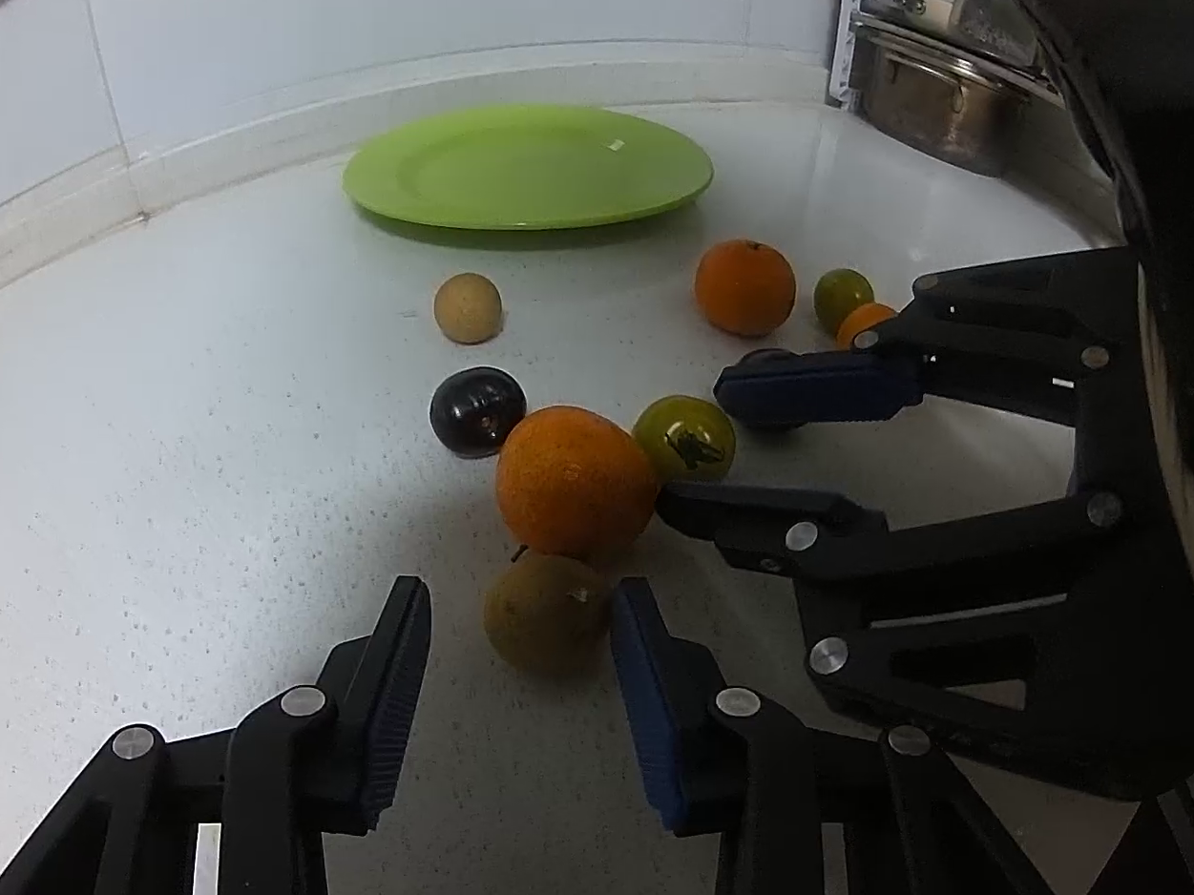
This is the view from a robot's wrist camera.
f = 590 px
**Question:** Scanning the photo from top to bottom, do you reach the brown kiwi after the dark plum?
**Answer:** yes

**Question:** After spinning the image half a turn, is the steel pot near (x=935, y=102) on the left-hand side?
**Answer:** yes

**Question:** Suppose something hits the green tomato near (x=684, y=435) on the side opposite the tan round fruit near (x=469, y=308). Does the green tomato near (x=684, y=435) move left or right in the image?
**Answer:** left

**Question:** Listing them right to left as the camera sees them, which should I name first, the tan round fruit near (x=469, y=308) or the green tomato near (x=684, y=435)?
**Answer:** the green tomato

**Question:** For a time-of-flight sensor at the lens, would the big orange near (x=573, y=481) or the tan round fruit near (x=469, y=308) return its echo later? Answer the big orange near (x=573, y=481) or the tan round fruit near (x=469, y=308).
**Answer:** the tan round fruit

